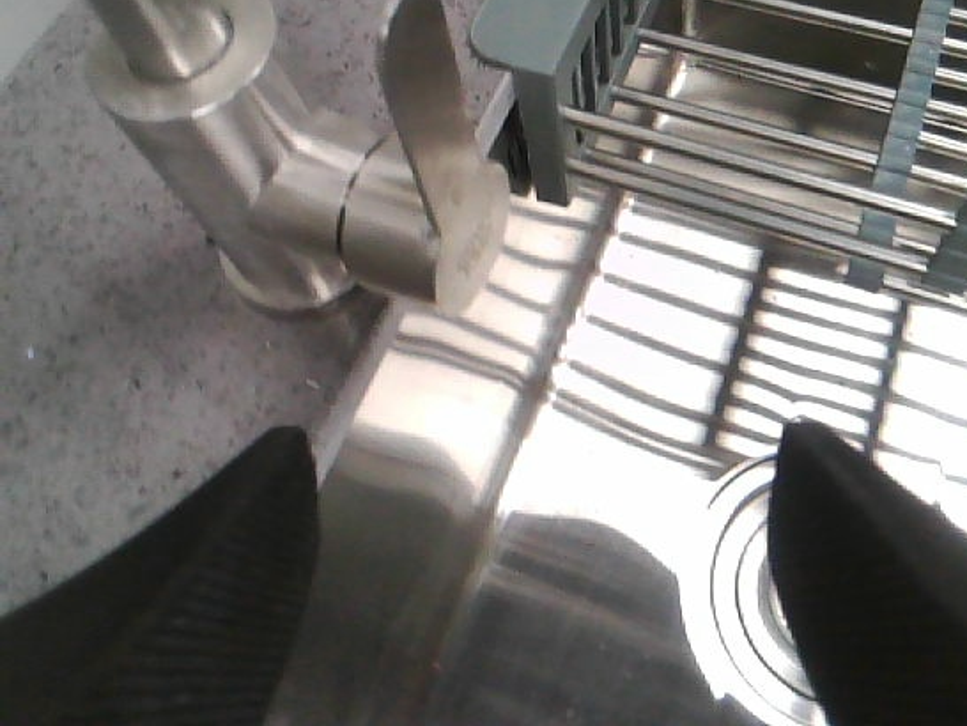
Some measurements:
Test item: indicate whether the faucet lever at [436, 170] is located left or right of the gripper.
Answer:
left
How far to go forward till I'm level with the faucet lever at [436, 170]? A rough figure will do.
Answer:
9 centimeters
